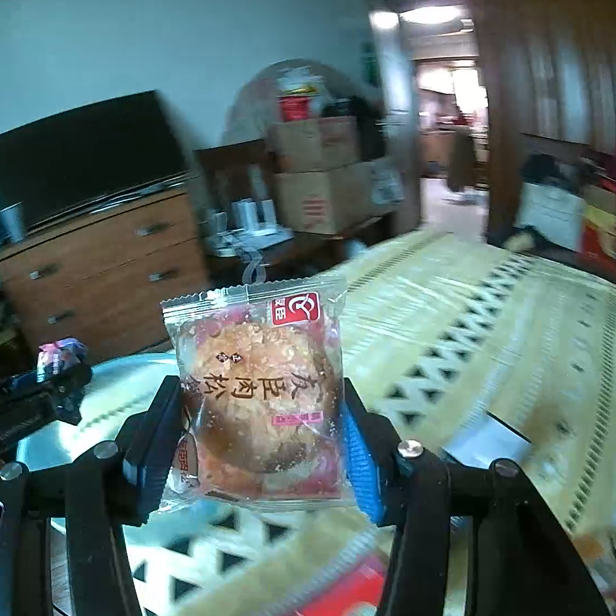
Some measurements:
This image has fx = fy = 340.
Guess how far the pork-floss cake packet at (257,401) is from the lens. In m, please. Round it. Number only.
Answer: 0.10
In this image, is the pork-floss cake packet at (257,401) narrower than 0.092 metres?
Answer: Yes
